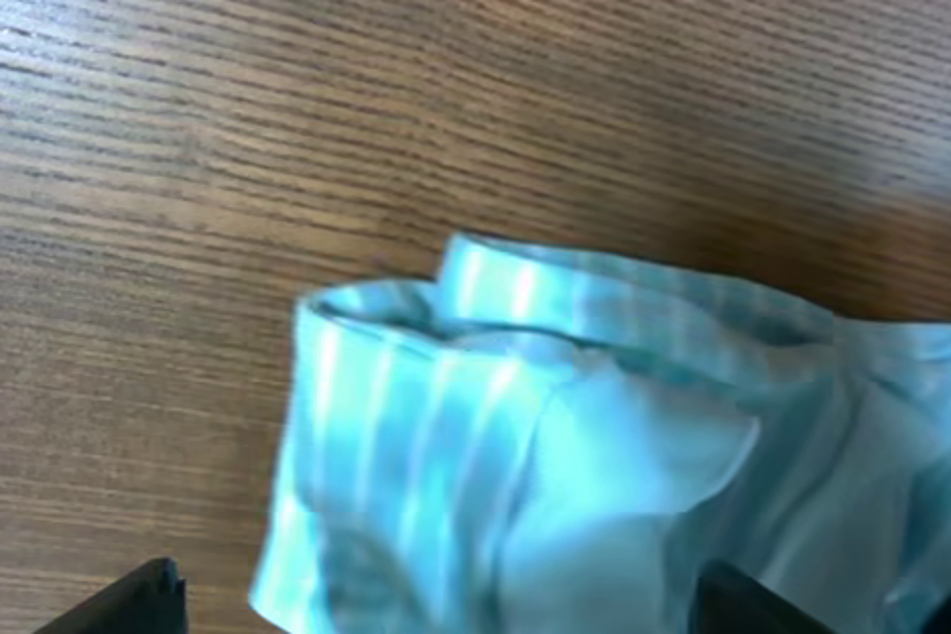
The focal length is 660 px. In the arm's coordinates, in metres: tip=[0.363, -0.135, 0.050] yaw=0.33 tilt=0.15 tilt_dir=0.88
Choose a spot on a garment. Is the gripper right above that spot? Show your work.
Garment: at (590, 419)
Going straight down, the gripper lands at: (413, 442)
Offset right in the image ≈ 0.034 m
Offset up in the image ≈ 0.007 m
Image right, in the arm's axes = (cos(yaw), sin(yaw)) = (cos(0.33), sin(0.33)) = (0.946, 0.324)
Image up, in the arm's axes = (-sin(yaw), cos(yaw)) = (-0.324, 0.946)
Move = offset right * image right + offset up * image up = 0.034 * (0.946, 0.324) + 0.007 * (-0.324, 0.946) = (0.030, 0.018) m
Goal = tip + move = (0.363, -0.135) + (0.030, 0.018) = (0.393, -0.117) m
Length of the move = sqrt(0.030^2 + 0.018^2) = 0.035 m
Lined up (within 0.02 m)? 0.035 >= 0.02, so no
